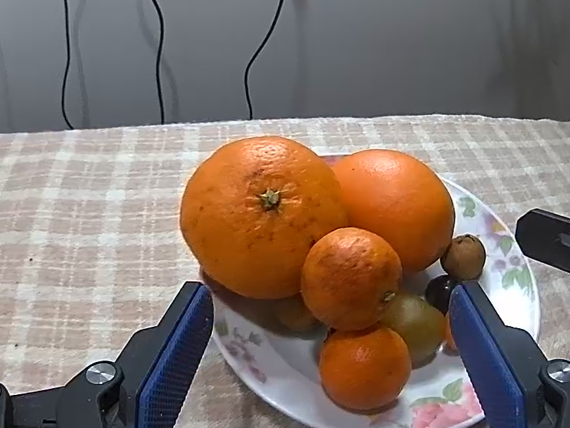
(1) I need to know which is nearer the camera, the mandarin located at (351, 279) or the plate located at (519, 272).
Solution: the mandarin
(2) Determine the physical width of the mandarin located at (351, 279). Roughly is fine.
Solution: Somewhere near 3 cm.
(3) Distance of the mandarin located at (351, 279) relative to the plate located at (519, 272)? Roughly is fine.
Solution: About 13 cm.
